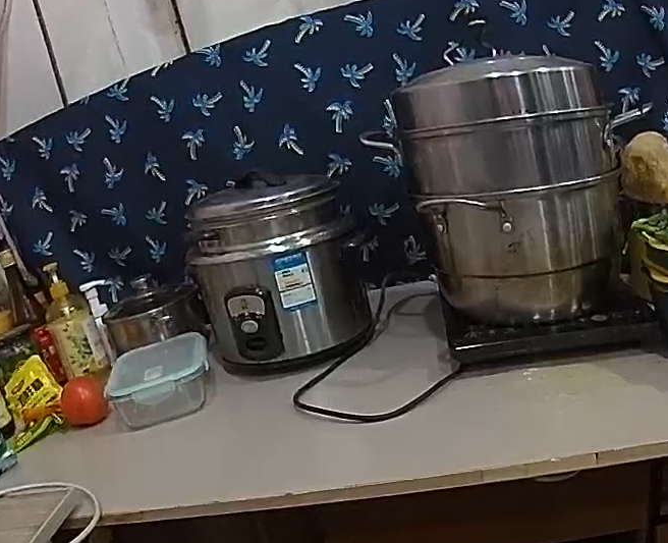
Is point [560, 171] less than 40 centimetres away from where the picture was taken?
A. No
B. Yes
A

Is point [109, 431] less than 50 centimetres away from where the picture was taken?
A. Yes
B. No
B

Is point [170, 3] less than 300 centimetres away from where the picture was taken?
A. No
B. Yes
B

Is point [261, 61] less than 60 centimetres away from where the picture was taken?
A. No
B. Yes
A

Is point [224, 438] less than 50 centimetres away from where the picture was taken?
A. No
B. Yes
A

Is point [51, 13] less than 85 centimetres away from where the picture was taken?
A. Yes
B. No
B

